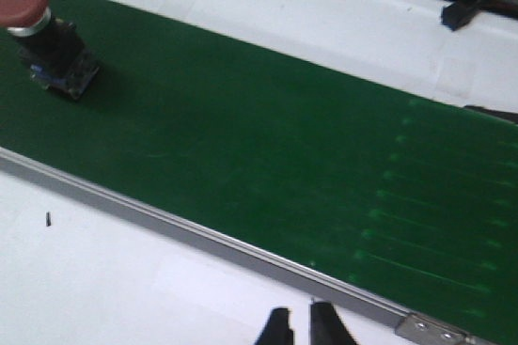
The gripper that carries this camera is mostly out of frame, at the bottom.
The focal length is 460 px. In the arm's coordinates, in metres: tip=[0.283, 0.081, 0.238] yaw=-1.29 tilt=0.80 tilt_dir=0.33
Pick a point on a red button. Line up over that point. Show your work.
Red button: at (17, 13)
Where the gripper would land: (306, 340)
Error right in the image: about -0.169 m
Error up in the image: about 0.210 m
Image right, in the arm's axes = (cos(yaw), sin(yaw)) = (cos(-1.29), sin(-1.29)) = (0.277, -0.961)
Image up, in the arm's axes = (-sin(yaw), cos(yaw)) = (0.961, 0.277)
Move = error right * image right + error up * image up = -0.169 * (0.277, -0.961) + 0.210 * (0.961, 0.277) = (0.155, 0.221) m
Target = tip + move = (0.283, 0.081) + (0.155, 0.221) = (0.438, 0.302) m
Length of the move = sqrt(0.155^2 + 0.221^2) = 0.270 m
Already lined up (within 0.02 m)? 0.270 >= 0.02, so no
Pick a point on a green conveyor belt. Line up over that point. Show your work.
Green conveyor belt: at (458, 213)
Where the gripper would land: (306, 340)
Error right in the image: about 0.092 m
Error up in the image: about 0.102 m
Image right, in the arm's axes = (cos(yaw), sin(yaw)) = (cos(-1.29), sin(-1.29)) = (0.277, -0.961)
Image up, in the arm's axes = (-sin(yaw), cos(yaw)) = (0.961, 0.277)
Move = error right * image right + error up * image up = 0.092 * (0.277, -0.961) + 0.102 * (0.961, 0.277) = (0.124, -0.060) m
Target = tip + move = (0.283, 0.081) + (0.124, -0.060) = (0.407, 0.021) m
Length of the move = sqrt(0.124^2 + (-0.060)^2) = 0.138 m
Already lined up (within 0.02 m)? 0.138 >= 0.02, so no
